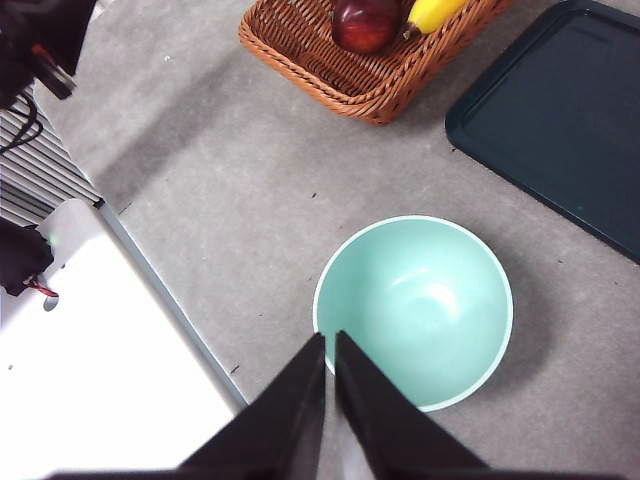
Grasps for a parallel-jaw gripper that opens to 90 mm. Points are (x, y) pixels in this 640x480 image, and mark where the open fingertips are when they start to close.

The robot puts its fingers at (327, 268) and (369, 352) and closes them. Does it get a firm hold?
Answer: No

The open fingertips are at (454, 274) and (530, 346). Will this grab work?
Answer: No

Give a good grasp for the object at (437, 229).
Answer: [[394, 313], [461, 215]]

